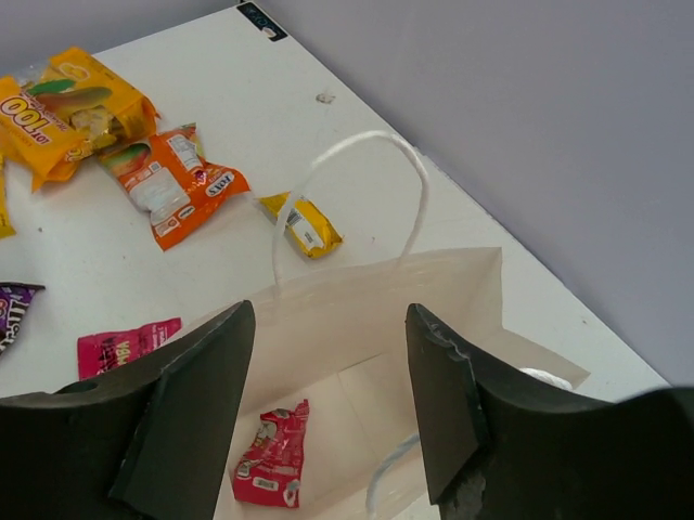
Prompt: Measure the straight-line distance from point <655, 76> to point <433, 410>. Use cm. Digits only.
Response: 44.3

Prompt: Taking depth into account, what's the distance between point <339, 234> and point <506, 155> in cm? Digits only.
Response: 24.5

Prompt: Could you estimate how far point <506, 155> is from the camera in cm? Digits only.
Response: 56.0

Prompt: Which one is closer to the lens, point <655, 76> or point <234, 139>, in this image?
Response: point <655, 76>

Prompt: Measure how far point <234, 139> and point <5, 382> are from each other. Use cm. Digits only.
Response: 40.2

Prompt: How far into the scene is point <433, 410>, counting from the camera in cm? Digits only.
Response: 10.4

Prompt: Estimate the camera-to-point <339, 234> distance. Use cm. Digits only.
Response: 57.0

